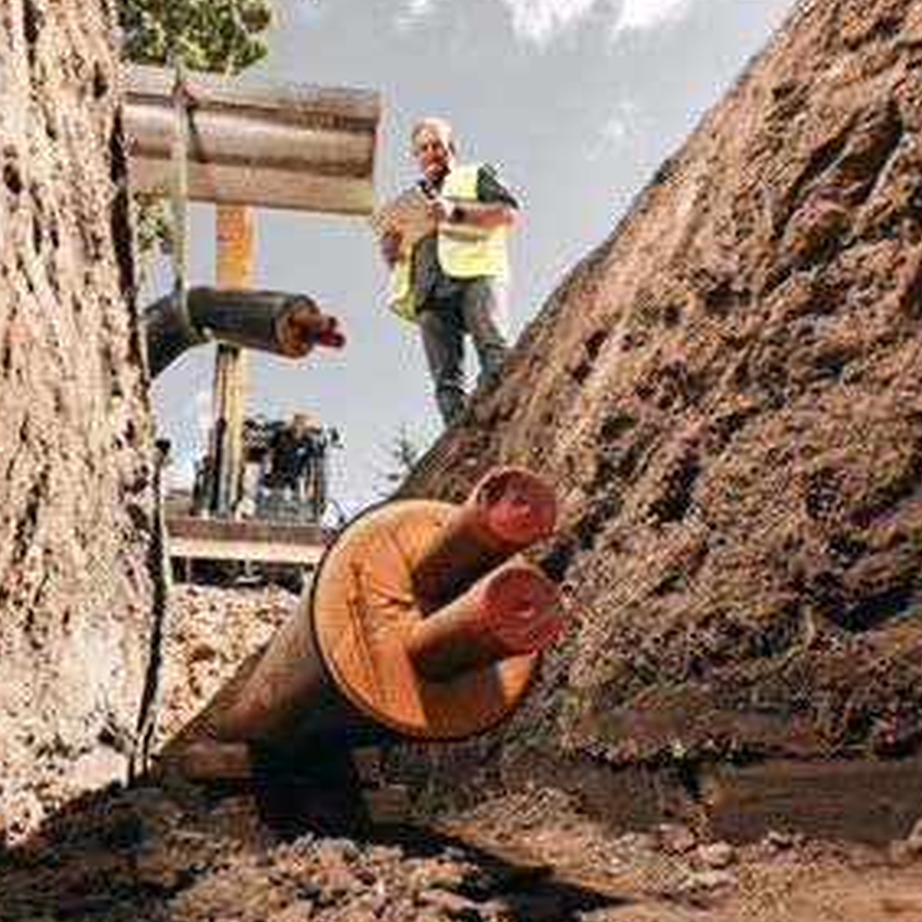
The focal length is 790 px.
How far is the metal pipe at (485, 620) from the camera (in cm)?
148.9
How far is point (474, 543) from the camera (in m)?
1.58
